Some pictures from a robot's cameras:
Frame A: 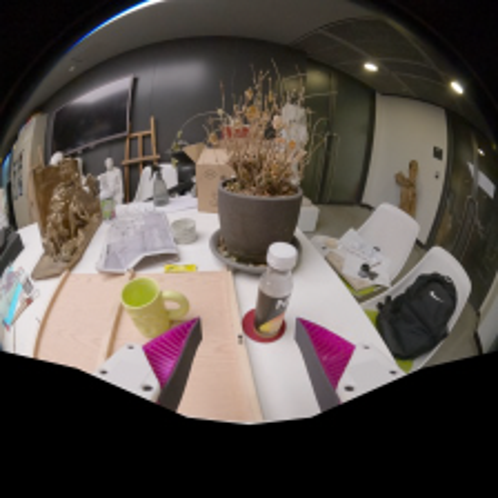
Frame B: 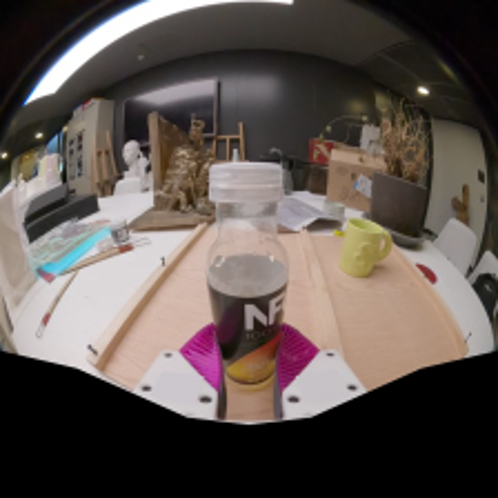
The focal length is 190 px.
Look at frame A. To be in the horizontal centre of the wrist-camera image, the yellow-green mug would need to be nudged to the right.
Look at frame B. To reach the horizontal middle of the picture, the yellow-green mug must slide left.
